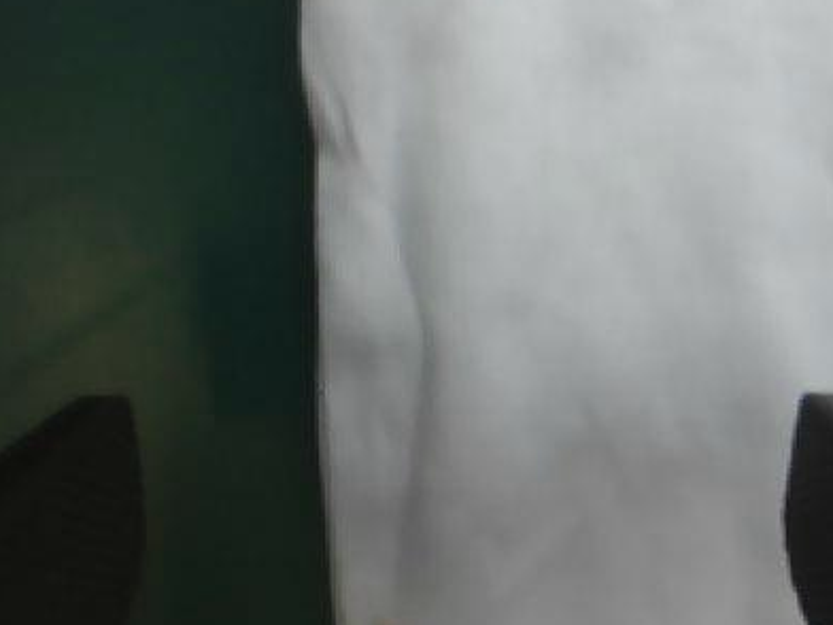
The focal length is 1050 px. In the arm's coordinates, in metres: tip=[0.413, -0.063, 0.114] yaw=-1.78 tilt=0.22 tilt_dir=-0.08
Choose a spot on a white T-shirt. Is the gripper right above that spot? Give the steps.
White T-shirt: at (727, 54)
Where the gripper would land: (478, 372)
Error right in the picture ≈ 0.035 m
Error up in the picture ≈ 0.045 m
Picture right, in the arm's axes = (cos(yaw), sin(yaw)) = (cos(-1.78), sin(-1.78)) = (-0.208, -0.978)
Picture up, in the arm's axes = (-sin(yaw), cos(yaw)) = (0.978, -0.208)
Move = error right × picture right + error up × picture up = 0.035 × (-0.208, -0.978) + 0.045 × (0.978, -0.208) = (0.037, -0.044) m
Goal = tip + move = (0.413, -0.063) + (0.037, -0.044) = (0.450, -0.107) m
Distance to move = √(0.037² + (-0.044)²) = 0.057 m
Lined up (within 0.02 m)? 0.057 ≥ 0.02, so no
